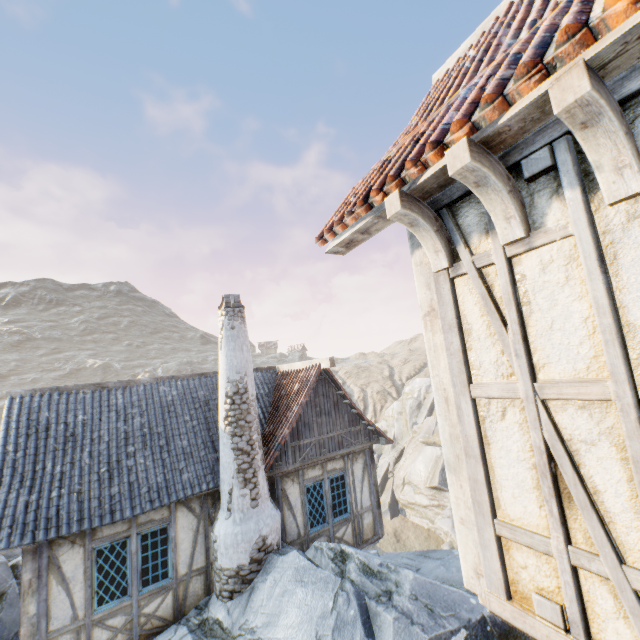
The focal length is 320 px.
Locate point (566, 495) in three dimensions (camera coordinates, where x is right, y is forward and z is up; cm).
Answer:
(140, 182, -100)

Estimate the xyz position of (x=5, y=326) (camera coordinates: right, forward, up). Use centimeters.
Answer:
(-6671, 6788, -138)

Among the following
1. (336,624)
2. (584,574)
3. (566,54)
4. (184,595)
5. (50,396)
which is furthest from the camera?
(50,396)

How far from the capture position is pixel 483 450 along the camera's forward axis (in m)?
2.24

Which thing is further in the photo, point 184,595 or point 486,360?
point 184,595

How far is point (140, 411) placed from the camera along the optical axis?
9.24 metres

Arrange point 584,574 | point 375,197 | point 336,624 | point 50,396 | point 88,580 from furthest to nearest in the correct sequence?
point 50,396
point 88,580
point 336,624
point 375,197
point 584,574

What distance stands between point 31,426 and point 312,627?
7.92 m

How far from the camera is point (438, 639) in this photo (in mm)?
5516

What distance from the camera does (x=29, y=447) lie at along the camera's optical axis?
7574mm

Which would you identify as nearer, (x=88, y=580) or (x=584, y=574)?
(x=584, y=574)

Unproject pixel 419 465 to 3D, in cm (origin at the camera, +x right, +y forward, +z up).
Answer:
(977, 3141, -1428)

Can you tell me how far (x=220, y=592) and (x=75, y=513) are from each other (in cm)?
371

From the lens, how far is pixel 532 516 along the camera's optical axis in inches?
78.1

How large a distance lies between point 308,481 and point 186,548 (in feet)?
11.5

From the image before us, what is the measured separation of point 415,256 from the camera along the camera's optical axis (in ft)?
9.24

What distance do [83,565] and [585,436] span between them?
31.6 ft

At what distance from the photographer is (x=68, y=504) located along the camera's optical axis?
692 centimetres

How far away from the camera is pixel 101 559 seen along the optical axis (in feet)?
23.5

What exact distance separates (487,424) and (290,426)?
7.54 meters

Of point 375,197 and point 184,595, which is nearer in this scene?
point 375,197

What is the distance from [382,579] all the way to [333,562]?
4.70ft

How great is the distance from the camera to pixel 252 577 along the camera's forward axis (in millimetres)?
7414
